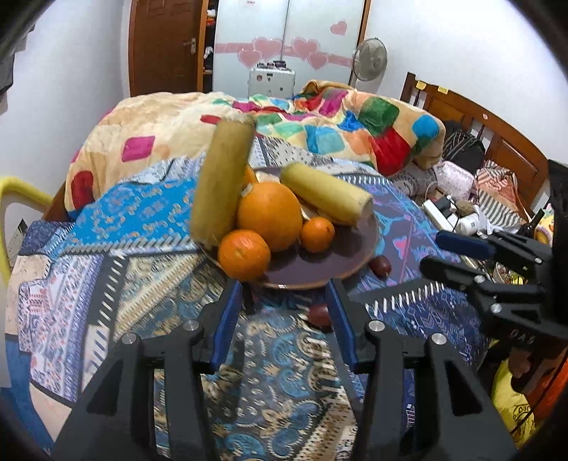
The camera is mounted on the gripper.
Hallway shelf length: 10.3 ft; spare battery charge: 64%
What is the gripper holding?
Nothing, it's open
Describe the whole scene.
A dark round plate of orange fruits and two long yellow-green items sits on a table with a patterned blue cloth, with two small dark red items near it. Behind it is a bed with a colourful blanket, and a fan and a wooden door are further back. Black gripper fingers with blue tips reach in from the bottom, and another black gripper or arm is at the right.
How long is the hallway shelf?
The hallway shelf is 10.3 ft long.
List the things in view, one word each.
Plate, oranges, table, tablecloth, bed, blanket, fan, door, gripper
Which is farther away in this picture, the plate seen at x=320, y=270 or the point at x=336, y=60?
the point at x=336, y=60
